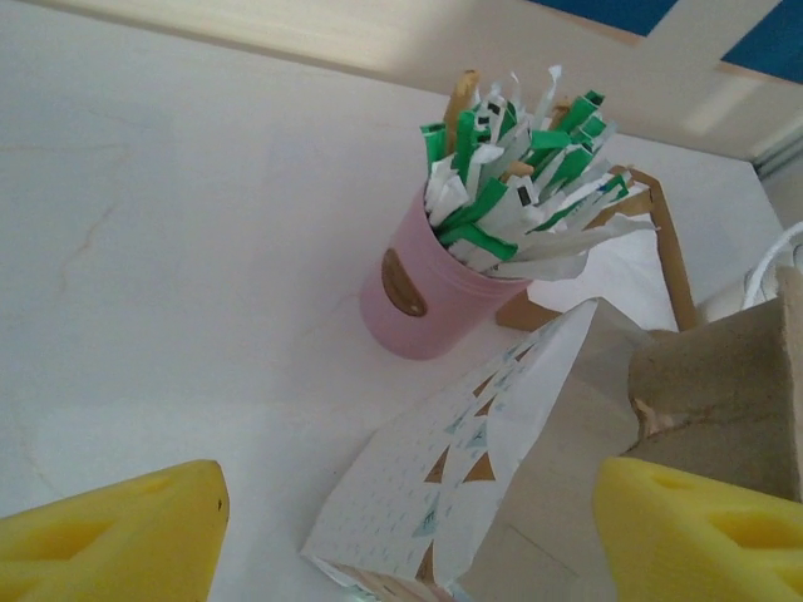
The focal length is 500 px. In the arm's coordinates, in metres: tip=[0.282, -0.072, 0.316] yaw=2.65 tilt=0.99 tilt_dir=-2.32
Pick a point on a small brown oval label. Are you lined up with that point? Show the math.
Small brown oval label: at (399, 289)
Spot straight below the gripper: (260, 546)
Offset right in the picture: about 0.073 m
Offset up in the picture: about 0.172 m
Picture right, in the arm's axes = (cos(yaw), sin(yaw)) = (cos(2.65), sin(2.65)) = (-0.882, 0.472)
Picture up, in the arm's axes = (-sin(yaw), cos(yaw)) = (-0.472, -0.882)
Move = offset right * picture right + offset up * picture up = 0.073 * (-0.882, 0.472) + 0.172 * (-0.472, -0.882) = (-0.146, -0.117) m
Target = tip + move = (0.282, -0.072) + (-0.146, -0.117) = (0.136, -0.189) m
Distance to move = sqrt((-0.146)^2 + (-0.117)^2) = 0.187 m
Lined up (within 0.02 m)? 0.187 >= 0.02, so no
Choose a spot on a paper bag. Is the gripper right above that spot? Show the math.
Paper bag: at (464, 502)
Spot straight below the gripper: (260, 546)
Offset right in the picture: about 0.037 m
Offset up in the picture: about 0.004 m
Picture right, in the arm's axes = (cos(yaw), sin(yaw)) = (cos(2.65), sin(2.65)) = (-0.882, 0.472)
Picture up, in the arm's axes = (-sin(yaw), cos(yaw)) = (-0.472, -0.882)
Move = offset right * picture right + offset up * picture up = 0.037 * (-0.882, 0.472) + 0.004 * (-0.472, -0.882) = (-0.035, 0.014) m
Target = tip + move = (0.282, -0.072) + (-0.035, 0.014) = (0.247, -0.058) m
Distance to move = sqrt((-0.035)^2 + 0.014^2) = 0.038 m
Lined up (within 0.02 m)? 0.038 >= 0.02, so no
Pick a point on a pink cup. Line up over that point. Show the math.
Pink cup: at (422, 300)
Spot straight below the gripper: (260, 546)
Offset right in the picture: about 0.086 m
Offset up in the picture: about 0.159 m
Picture right, in the arm's axes = (cos(yaw), sin(yaw)) = (cos(2.65), sin(2.65)) = (-0.882, 0.472)
Picture up, in the arm's axes = (-sin(yaw), cos(yaw)) = (-0.472, -0.882)
Move = offset right * picture right + offset up * picture up = 0.086 * (-0.882, 0.472) + 0.159 * (-0.472, -0.882) = (-0.151, -0.100) m
Target = tip + move = (0.282, -0.072) + (-0.151, -0.100) = (0.131, -0.172) m
Distance to move = sqrt((-0.151)^2 + (-0.100)^2) = 0.181 m
Already lined up (within 0.02 m)? 0.181 >= 0.02, so no
